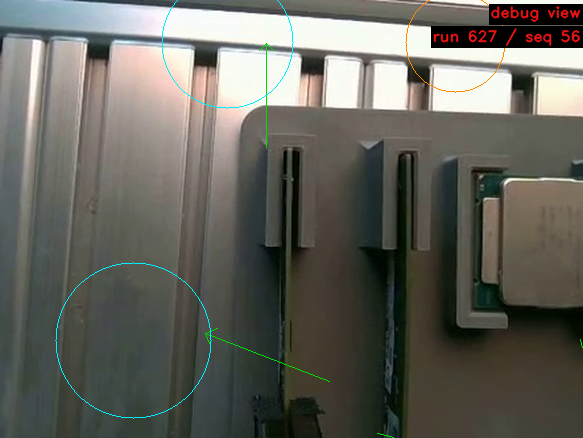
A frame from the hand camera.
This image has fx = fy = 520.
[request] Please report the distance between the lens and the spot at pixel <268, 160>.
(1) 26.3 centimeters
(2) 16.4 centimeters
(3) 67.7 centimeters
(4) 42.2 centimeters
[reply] (2) 16.4 centimeters
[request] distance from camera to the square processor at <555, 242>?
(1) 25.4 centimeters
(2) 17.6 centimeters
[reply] (2) 17.6 centimeters
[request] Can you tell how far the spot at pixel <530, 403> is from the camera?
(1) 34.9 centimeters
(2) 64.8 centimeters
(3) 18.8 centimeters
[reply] (3) 18.8 centimeters
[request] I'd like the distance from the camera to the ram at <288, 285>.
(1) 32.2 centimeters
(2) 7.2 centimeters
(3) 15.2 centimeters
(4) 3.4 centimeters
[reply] (3) 15.2 centimeters
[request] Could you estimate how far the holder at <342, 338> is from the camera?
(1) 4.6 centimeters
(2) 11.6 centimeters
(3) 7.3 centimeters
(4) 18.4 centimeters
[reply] (4) 18.4 centimeters
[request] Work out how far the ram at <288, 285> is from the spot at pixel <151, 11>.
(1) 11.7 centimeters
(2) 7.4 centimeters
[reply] (1) 11.7 centimeters
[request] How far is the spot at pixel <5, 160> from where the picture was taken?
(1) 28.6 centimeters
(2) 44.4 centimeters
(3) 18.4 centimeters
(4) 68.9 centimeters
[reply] (3) 18.4 centimeters
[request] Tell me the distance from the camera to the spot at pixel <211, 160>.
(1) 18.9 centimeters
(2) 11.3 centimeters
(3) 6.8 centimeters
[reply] (1) 18.9 centimeters
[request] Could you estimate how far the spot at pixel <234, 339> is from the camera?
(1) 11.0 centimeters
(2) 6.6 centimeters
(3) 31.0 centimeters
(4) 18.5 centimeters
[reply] (4) 18.5 centimeters
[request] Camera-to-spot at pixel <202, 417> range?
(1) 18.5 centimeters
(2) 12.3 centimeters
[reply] (1) 18.5 centimeters
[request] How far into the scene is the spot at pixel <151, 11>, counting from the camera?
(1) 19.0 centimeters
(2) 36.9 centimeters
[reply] (1) 19.0 centimeters
